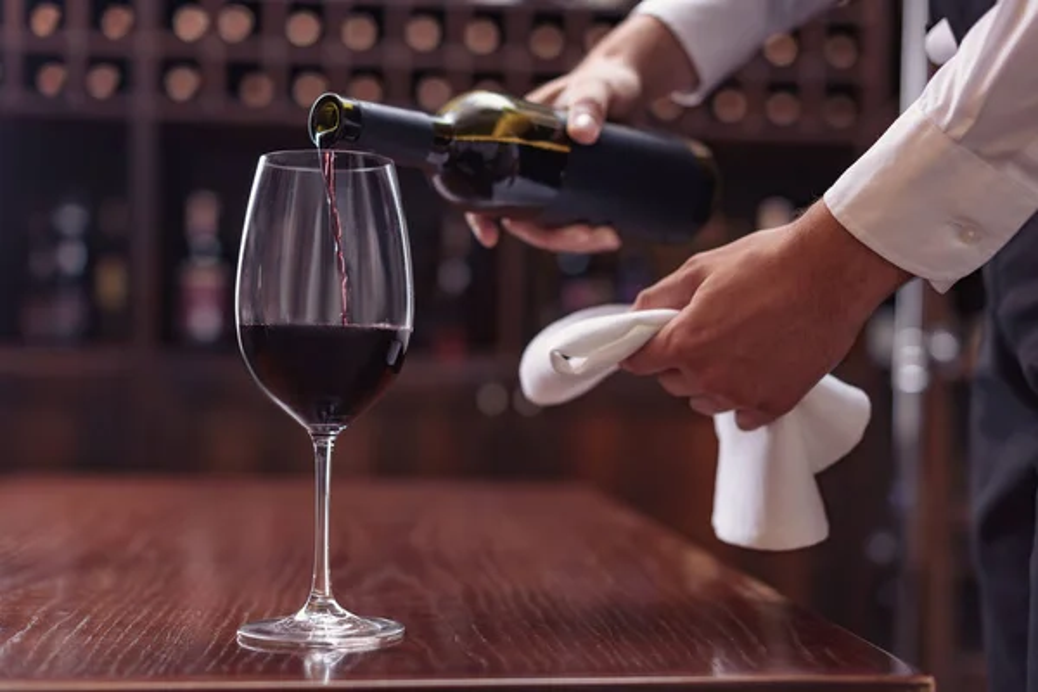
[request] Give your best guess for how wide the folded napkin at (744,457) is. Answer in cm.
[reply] Around 10.2 centimeters, I'd say.
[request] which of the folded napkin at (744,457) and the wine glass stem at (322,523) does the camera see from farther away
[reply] The folded napkin is the farther one.
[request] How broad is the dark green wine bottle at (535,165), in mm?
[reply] That'd be about 69 millimeters.
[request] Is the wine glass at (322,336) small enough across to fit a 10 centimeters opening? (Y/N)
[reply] Y
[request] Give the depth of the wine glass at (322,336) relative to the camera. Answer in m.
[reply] I'd say 1.019 meters.
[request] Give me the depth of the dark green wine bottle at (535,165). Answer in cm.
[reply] That's 135.6 centimeters.
